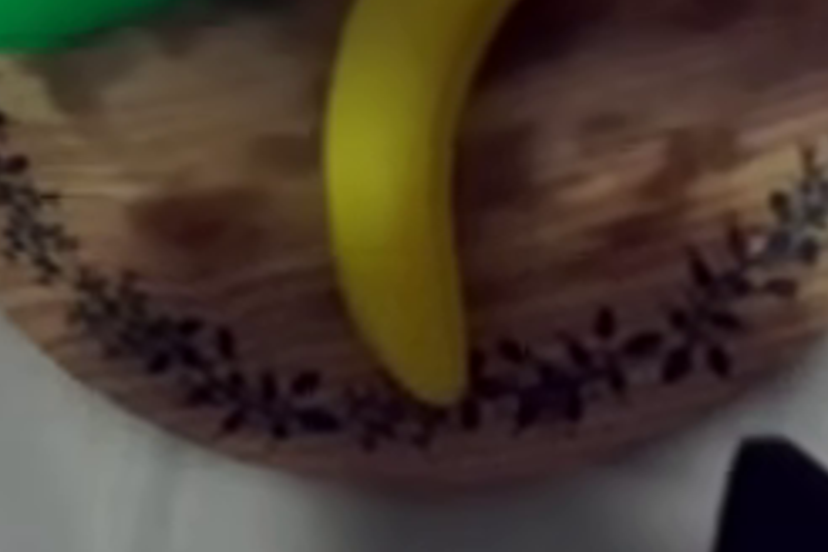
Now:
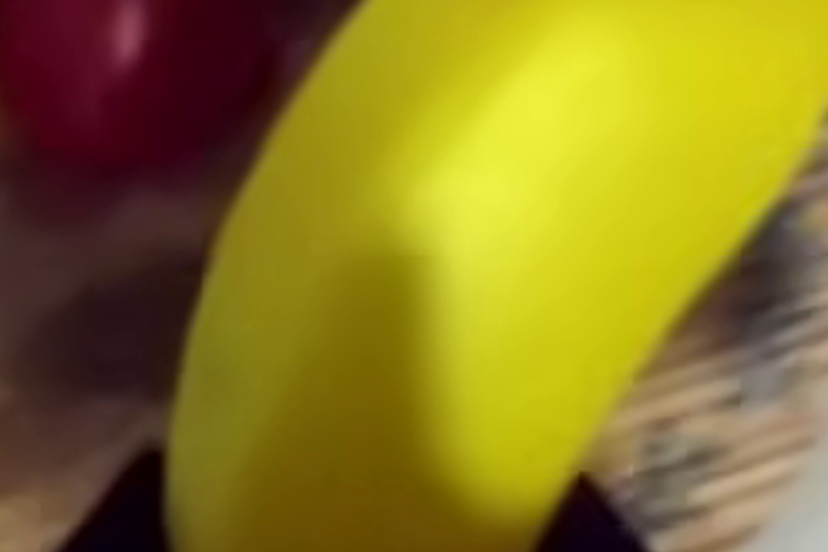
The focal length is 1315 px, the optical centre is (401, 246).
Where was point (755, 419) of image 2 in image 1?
out of view
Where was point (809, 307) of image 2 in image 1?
out of view
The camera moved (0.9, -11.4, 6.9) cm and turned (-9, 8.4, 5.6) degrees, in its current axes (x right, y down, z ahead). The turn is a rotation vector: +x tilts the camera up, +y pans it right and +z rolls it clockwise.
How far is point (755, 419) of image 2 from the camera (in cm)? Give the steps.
In image 1: out of view, so can't triangulate
Estimated depth ≈ 22.5 cm
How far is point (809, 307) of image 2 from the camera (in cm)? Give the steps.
In image 1: out of view, so can't triangulate
Estimated depth ≈ 22.0 cm
